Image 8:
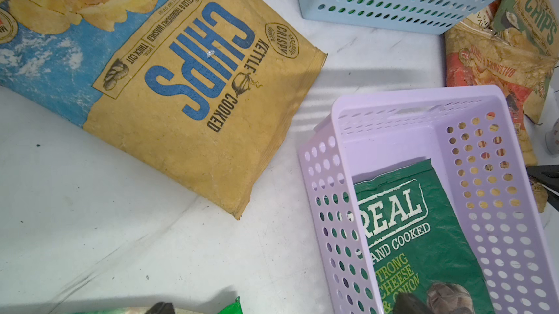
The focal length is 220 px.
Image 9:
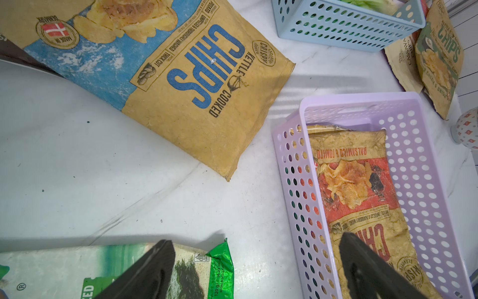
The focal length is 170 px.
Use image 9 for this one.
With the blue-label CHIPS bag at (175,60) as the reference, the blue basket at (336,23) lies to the right in the picture.
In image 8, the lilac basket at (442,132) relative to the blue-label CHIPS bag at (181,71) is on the right.
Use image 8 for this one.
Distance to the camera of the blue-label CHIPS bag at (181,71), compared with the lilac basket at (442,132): closer.
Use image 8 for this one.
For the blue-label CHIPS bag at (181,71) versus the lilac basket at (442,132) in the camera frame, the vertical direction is up.
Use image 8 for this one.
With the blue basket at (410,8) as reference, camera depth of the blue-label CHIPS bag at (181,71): closer.
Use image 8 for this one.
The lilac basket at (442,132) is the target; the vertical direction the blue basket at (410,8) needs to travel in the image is down.
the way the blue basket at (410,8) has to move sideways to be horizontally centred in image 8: left.
